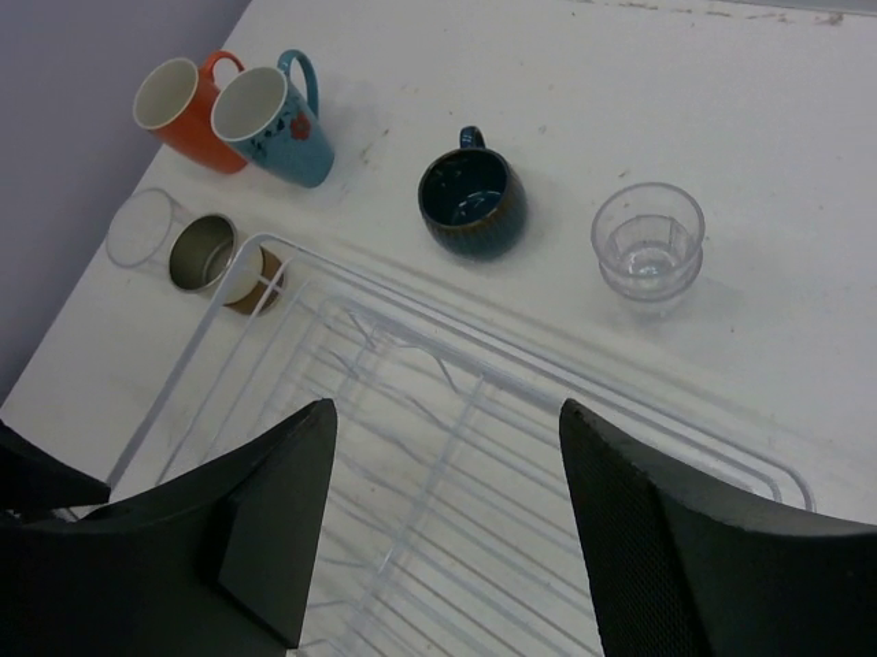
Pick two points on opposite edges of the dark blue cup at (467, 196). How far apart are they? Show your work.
Physical span ≈ 9.4 cm
Edges: (435, 160), (513, 246)
Span in pixels = sqrt((513 - 435)^2 + (246 - 160)^2) = 116 px
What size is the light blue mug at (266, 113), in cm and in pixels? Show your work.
Physical span ≈ 9.8 cm
Edges: (256, 67), (281, 176)
Span in pixels = sqrt((281 - 256)^2 + (176 - 67)^2) = 112 px
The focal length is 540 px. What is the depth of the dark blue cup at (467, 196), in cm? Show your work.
Distance = focal length * physical span / span in pixels = 540 * 9.4 / 116 = 43.8 cm
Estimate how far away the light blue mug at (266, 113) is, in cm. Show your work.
Distance = focal length * physical span / span in pixels = 540 * 9.8 / 112 = 47.2 cm
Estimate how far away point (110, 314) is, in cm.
61.3
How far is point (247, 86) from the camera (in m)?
0.498
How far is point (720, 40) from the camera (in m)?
0.451
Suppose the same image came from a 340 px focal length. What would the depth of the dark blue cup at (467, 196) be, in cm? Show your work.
Distance = focal length * physical span / span in pixels = 340 * 9.4 / 116 = 27.6 cm
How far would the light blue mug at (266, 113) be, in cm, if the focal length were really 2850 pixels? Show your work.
Distance = focal length * physical span / span in pixels = 2850 * 9.8 / 112 = 249.4 cm
